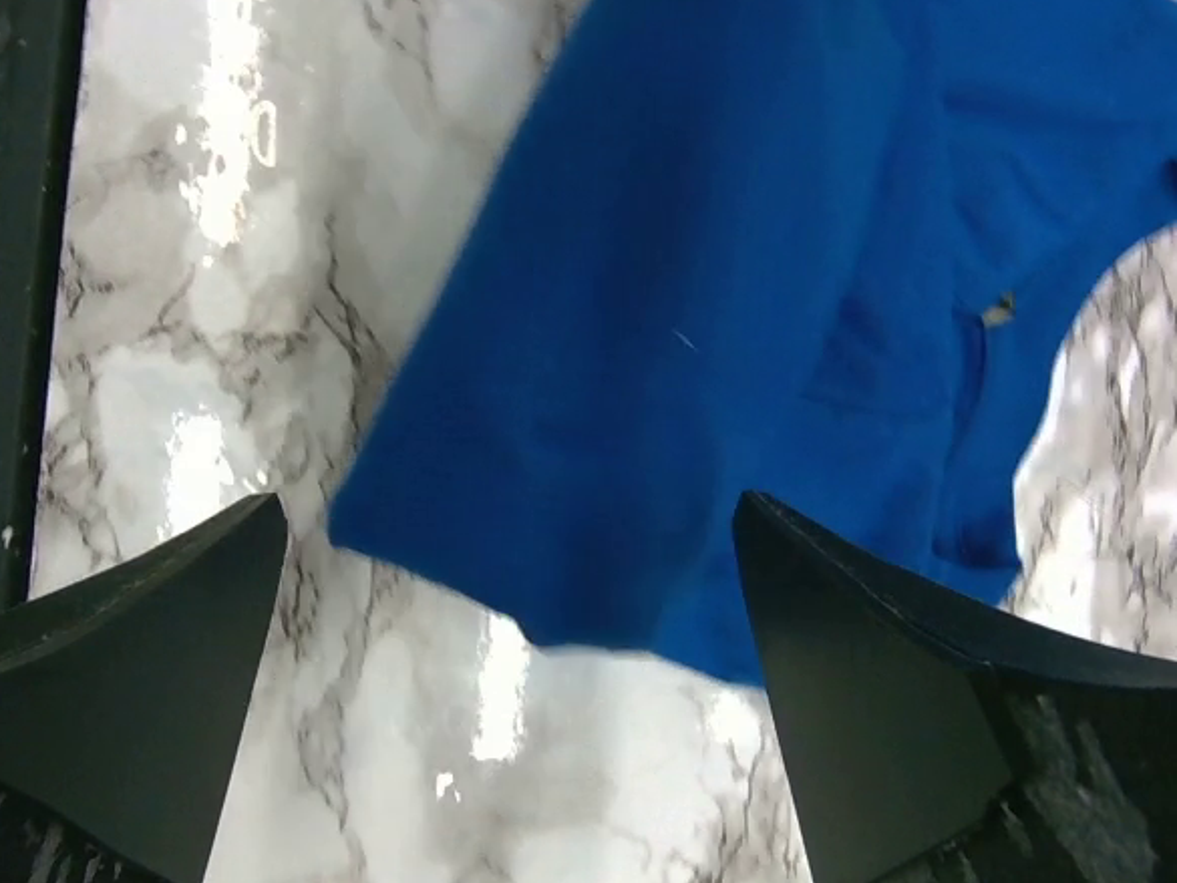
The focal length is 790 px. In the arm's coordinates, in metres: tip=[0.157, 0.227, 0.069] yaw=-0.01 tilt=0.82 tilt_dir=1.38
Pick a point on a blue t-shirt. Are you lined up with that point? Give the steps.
Blue t-shirt: at (755, 324)
Spot straight below the gripper: (502, 508)
Gap right in the picture ≈ 0.049 m
Gap up in the picture ≈ 0.035 m
Picture right, in the arm's axes = (cos(yaw), sin(yaw)) = (cos(-0.01), sin(-0.01)) = (1.000, -0.010)
Picture up, in the arm's axes = (-sin(yaw), cos(yaw)) = (0.010, 1.000)
Move = gap right × picture right + gap up × picture up = 0.049 × (1.000, -0.010) + 0.035 × (0.010, 1.000) = (0.049, 0.035) m
New position = tip + move = (0.157, 0.227) + (0.049, 0.035) = (0.206, 0.262) m
Distance to move = √(0.049² + 0.035²) = 0.060 m
Lined up (within 0.02 m)? 0.060 ≥ 0.02, so no
